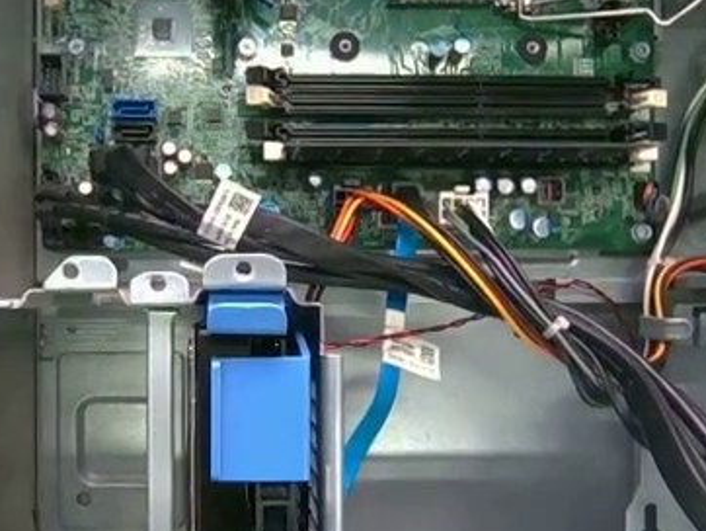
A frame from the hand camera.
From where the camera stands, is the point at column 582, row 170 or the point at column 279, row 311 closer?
point at column 279, row 311

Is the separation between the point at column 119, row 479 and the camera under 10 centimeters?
No.

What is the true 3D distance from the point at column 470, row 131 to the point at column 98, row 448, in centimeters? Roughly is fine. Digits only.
19

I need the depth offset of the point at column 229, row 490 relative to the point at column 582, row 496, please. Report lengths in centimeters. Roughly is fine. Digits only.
-17

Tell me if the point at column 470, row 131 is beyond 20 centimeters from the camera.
Yes.

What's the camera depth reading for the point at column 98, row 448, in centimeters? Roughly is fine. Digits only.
30

